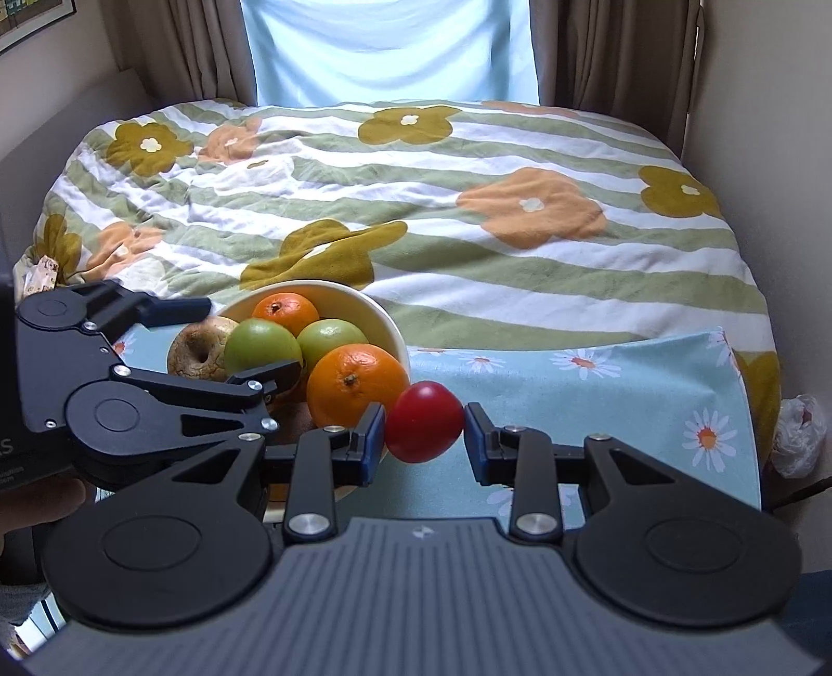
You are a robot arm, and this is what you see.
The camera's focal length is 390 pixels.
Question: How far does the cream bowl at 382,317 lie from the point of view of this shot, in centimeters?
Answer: Estimated at 29.0 cm.

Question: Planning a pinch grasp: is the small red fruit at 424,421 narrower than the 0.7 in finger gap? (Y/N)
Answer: N

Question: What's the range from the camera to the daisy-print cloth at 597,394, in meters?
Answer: Estimated at 0.272 m.

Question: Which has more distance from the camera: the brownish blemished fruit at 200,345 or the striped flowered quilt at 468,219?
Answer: The striped flowered quilt is deeper.

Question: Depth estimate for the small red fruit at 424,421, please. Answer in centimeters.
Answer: Its depth is about 13.3 cm.

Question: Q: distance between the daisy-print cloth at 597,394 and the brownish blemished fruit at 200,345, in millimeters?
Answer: Approximately 297 mm.

